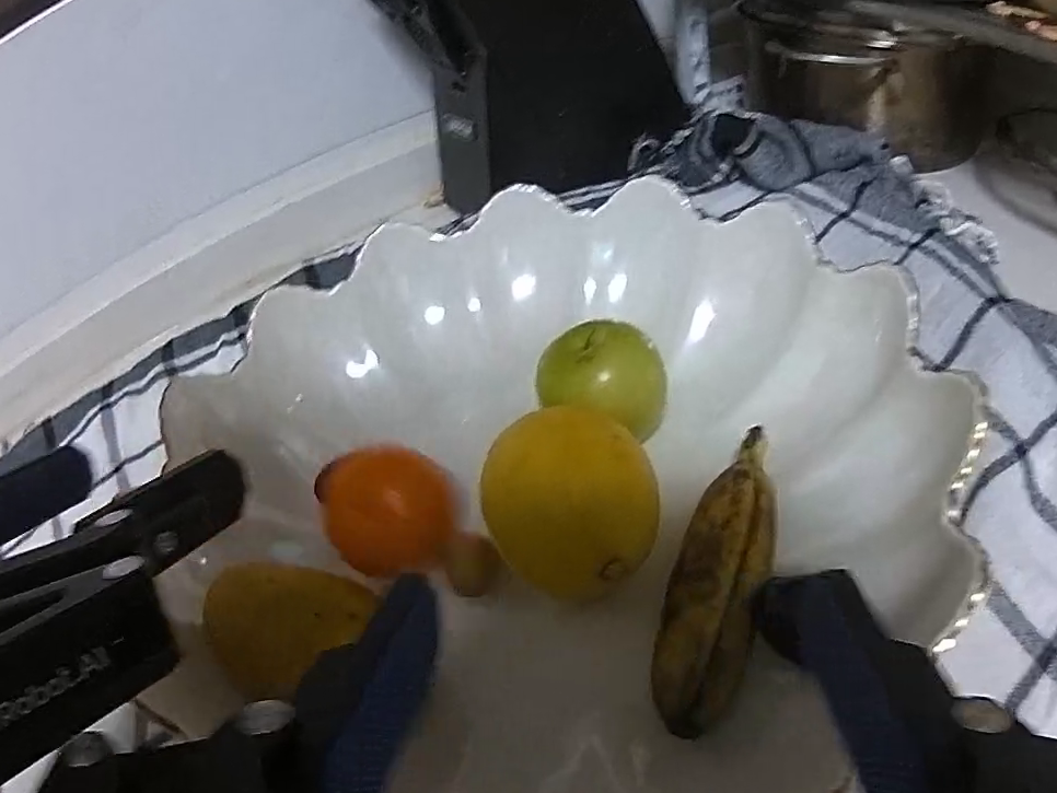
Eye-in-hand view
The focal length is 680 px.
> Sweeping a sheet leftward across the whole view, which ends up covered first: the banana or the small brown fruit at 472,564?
the banana
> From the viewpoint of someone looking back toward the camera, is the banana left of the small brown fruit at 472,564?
yes
